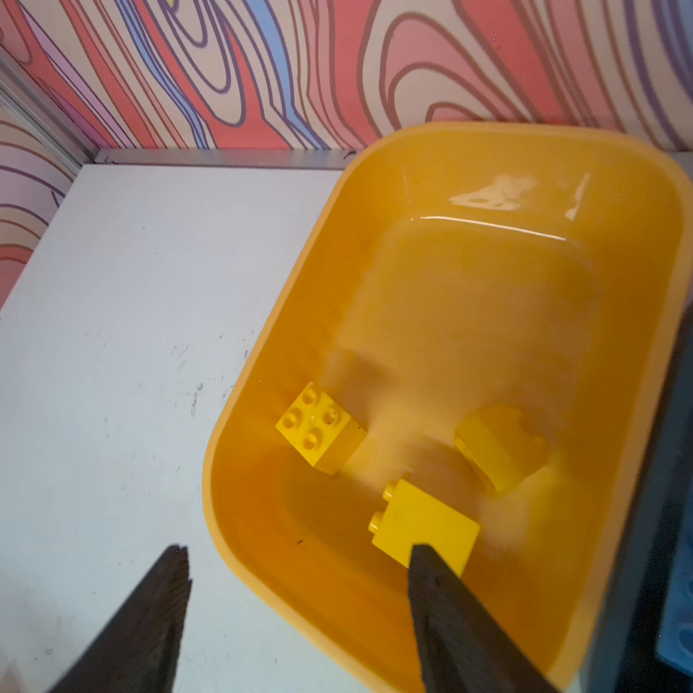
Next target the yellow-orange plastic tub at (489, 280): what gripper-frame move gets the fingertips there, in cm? 12.5 cm to the right, then 1.3 cm up, then 16.8 cm forward
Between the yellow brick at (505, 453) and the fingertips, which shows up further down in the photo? the fingertips
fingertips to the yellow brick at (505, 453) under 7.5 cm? no
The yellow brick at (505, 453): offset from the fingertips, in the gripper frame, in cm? 9.9 cm to the right, then 3.3 cm down, then 7.4 cm forward
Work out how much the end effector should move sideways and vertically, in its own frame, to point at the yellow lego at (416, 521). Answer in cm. 5.9 cm to the right, then 6.2 cm down
